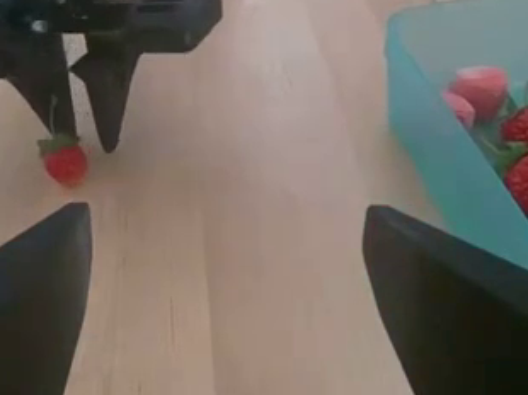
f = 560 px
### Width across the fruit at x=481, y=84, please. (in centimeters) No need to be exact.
~3 centimeters

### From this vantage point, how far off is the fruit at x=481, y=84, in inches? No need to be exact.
~12 inches

